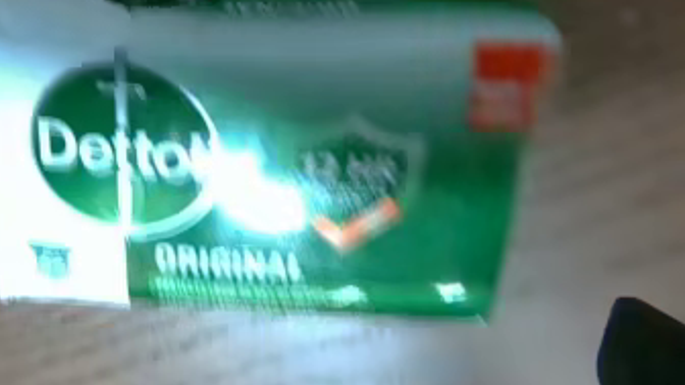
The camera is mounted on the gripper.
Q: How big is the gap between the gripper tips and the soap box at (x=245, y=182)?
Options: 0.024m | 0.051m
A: 0.024m
